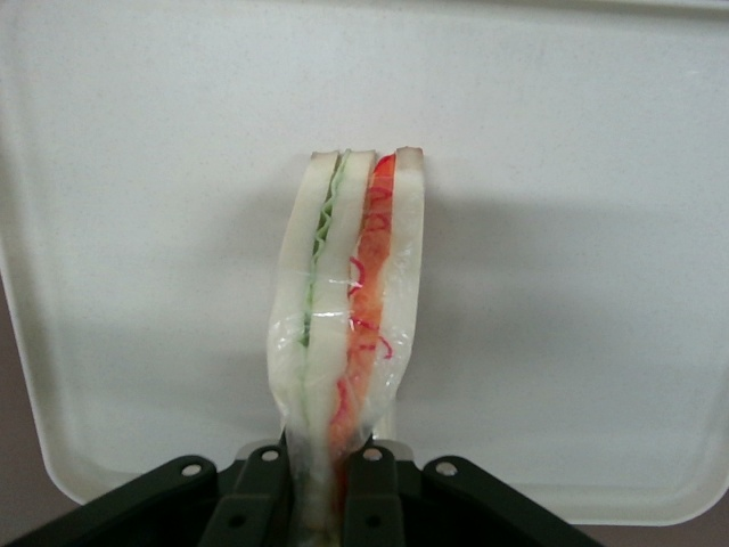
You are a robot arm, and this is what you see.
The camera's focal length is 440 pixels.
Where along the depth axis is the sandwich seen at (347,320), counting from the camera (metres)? By my estimate, the sandwich seen at (347,320) is 0.133 m from the camera.
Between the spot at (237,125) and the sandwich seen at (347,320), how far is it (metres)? As the crow flies, the sandwich seen at (347,320) to the spot at (237,125) is 0.109 m.
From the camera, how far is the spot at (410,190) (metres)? The distance from the camera to the spot at (410,190) comes out to 0.165 m.
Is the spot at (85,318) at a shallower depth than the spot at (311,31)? nope
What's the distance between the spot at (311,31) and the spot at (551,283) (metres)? Measured point to point, the spot at (311,31) and the spot at (551,283) are 0.157 m apart.
